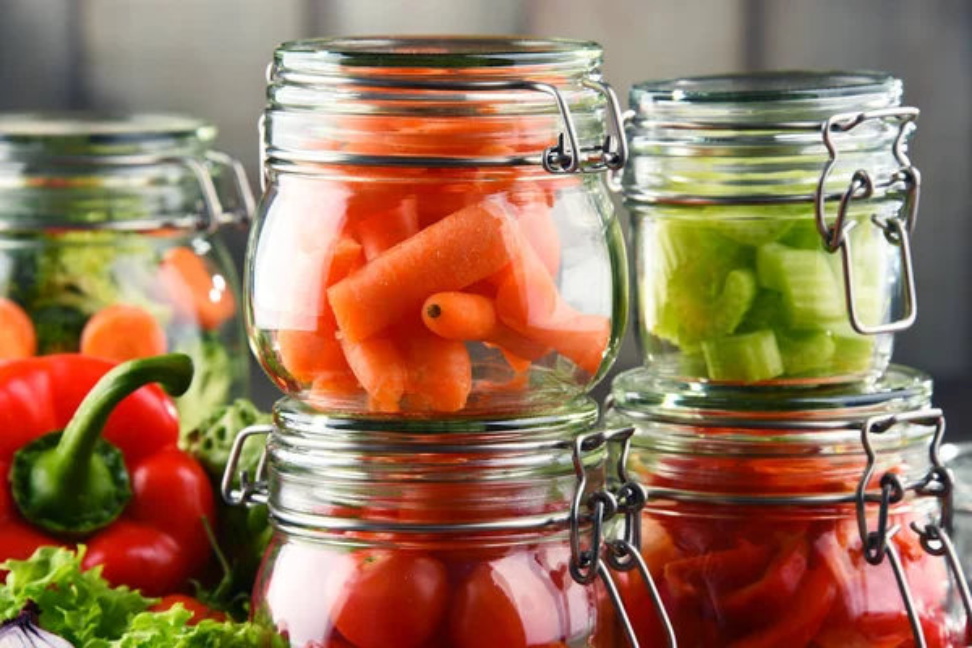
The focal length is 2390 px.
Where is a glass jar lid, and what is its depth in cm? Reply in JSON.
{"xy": [441, 104], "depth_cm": 66.8}
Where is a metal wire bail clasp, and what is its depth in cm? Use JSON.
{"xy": [865, 191], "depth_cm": 70.6}
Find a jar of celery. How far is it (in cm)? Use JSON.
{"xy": [770, 227], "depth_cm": 72.3}
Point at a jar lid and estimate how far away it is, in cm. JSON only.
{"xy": [767, 400], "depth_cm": 72.0}
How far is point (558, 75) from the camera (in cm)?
68.1
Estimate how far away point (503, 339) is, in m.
0.666
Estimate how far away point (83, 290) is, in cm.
90.0
